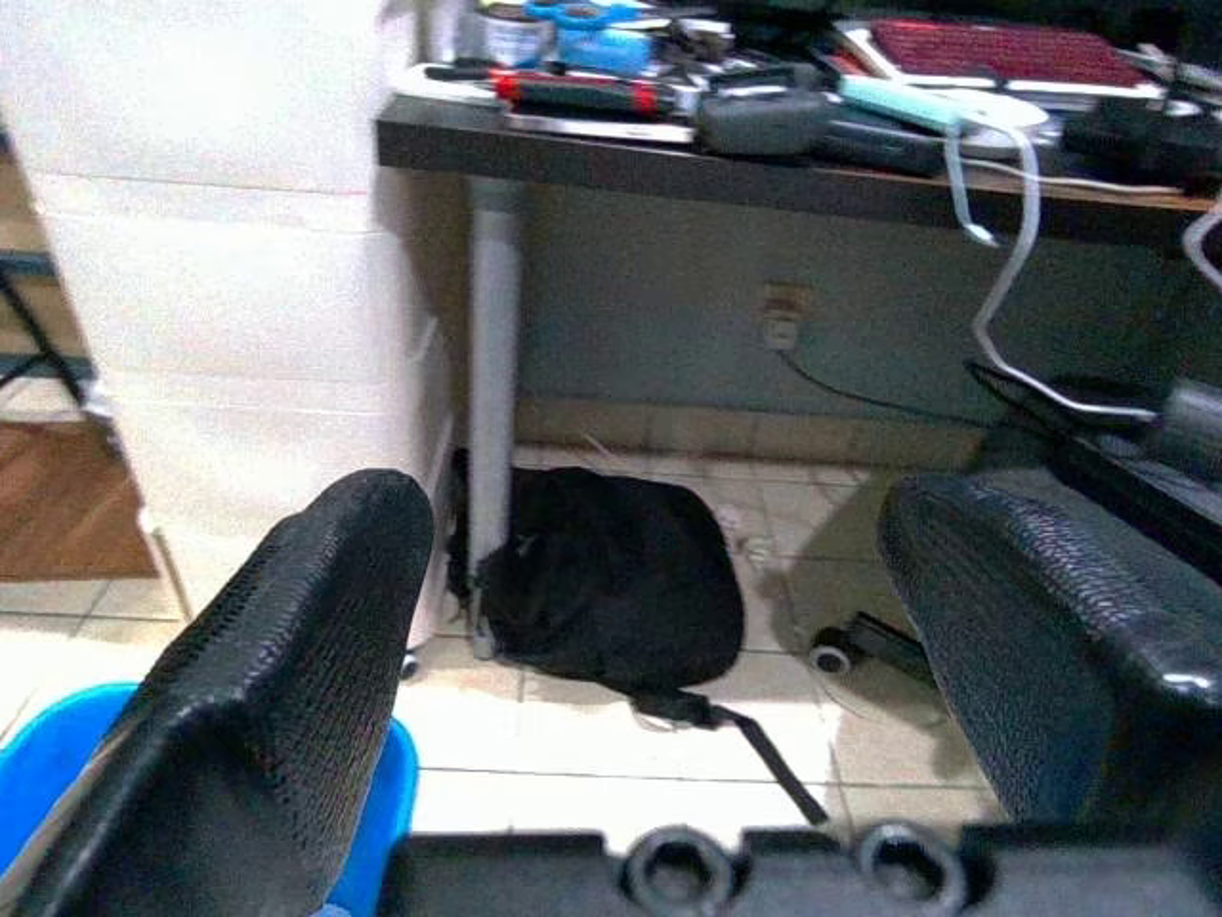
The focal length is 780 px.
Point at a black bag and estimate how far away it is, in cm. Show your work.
Location: (608, 587)
Opposite edges: (636, 708), (725, 540)
Span in the image = √((725 - 636)² + (708 - 540)²) = 190 px
Physical span ≈ 24.3 cm
Distance from the camera = focal length · physical span / span in the image = 780 · 24.3 / 190 = 99.8 cm
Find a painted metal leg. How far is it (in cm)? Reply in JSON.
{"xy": [499, 199], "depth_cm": 63.2}
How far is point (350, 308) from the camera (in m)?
0.663
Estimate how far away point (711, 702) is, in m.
0.946
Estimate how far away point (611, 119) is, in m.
0.572
